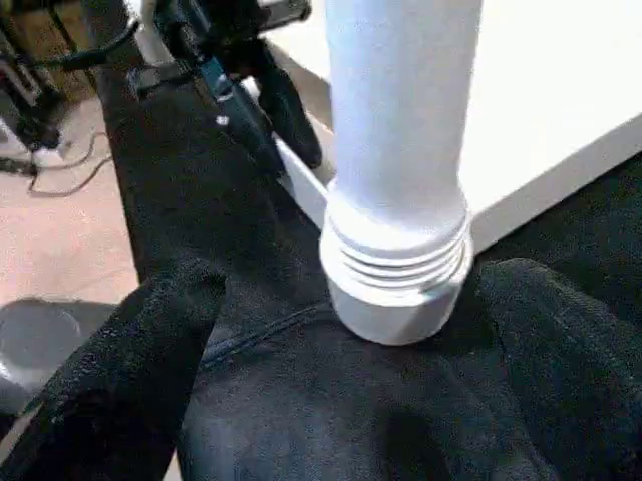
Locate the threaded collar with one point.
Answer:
(396, 257)

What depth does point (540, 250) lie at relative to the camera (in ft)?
0.713

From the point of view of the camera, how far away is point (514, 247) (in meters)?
0.221
